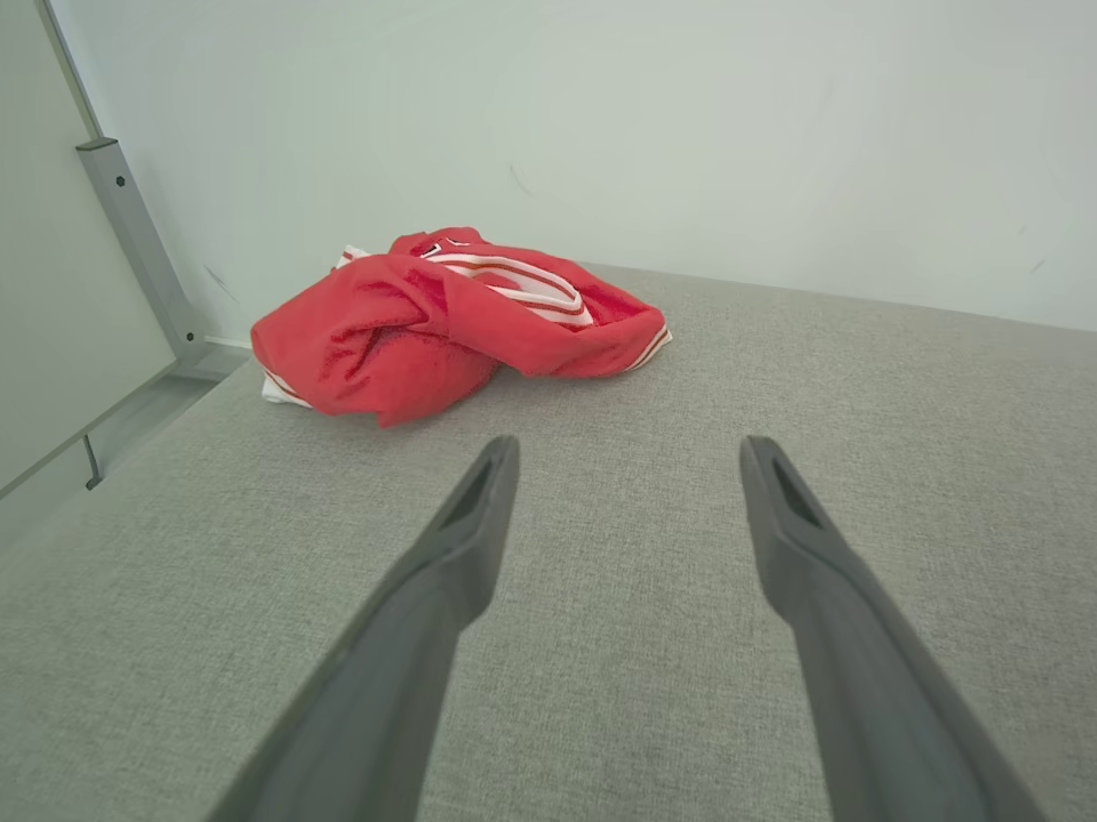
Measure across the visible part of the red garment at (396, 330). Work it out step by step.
Actual size: about 17.9 cm
Edge pixels: (260, 362), (604, 282)
Size in pixels = sqrt((604 - 260)^2 + (362 - 282)^2) = 353 px
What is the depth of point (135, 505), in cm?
25.0
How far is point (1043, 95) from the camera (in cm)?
47.3
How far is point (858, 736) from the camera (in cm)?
5.8
